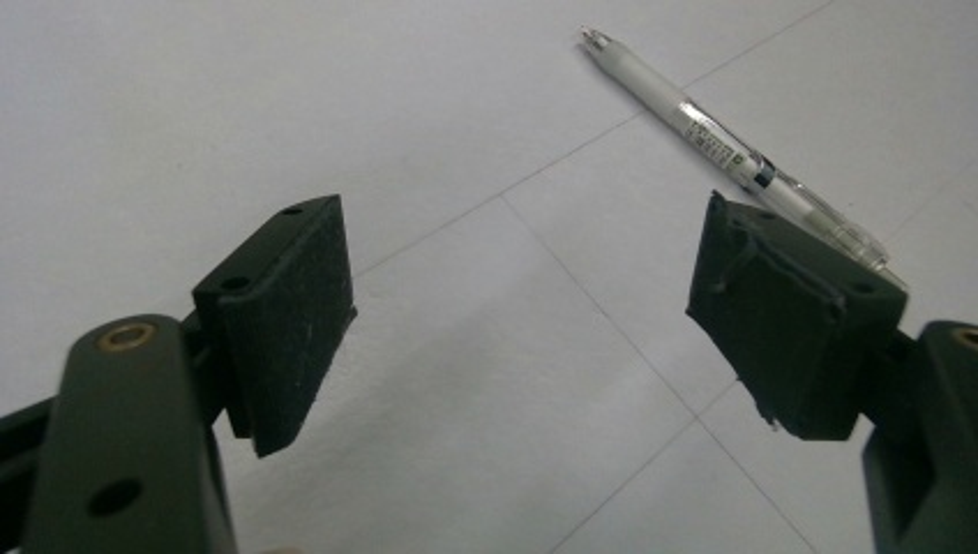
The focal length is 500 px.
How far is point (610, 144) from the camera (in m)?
0.183
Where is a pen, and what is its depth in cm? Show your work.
Position in the image: (748, 167)
Endpoints: (584, 40), (903, 285)
Size in pixels = sqrt((903 - 584)**2 + (285 - 40)**2) = 402 px
True size ~ 14.4 cm
Depth = focal length * true size / size in pixels = 500 * 14.4 / 402 = 17.9 cm
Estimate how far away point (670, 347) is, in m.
0.150
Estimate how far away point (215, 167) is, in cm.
16.5
